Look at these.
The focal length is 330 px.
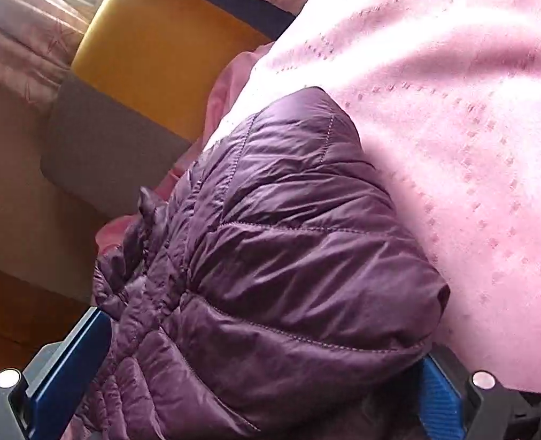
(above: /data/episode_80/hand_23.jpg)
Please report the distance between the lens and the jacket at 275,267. 12.0 centimetres
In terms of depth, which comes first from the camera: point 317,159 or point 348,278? Point 348,278
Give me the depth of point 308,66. 25.2 centimetres
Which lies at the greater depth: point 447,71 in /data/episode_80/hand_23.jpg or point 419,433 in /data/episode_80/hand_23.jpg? Point 447,71 in /data/episode_80/hand_23.jpg
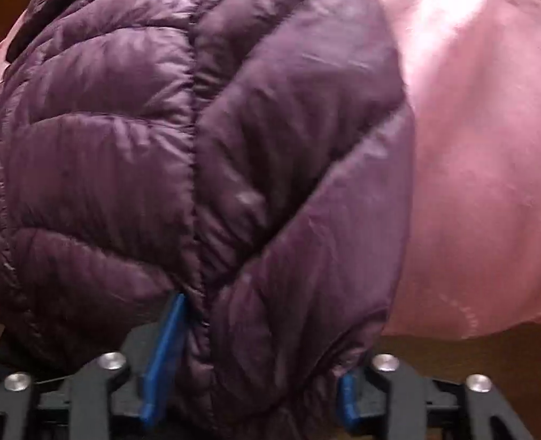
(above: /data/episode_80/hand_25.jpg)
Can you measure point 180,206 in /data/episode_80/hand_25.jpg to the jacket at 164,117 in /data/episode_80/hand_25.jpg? 3.3 centimetres
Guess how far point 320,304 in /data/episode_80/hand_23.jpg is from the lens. 10.6 centimetres
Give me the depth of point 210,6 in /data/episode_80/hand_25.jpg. 10.9 centimetres
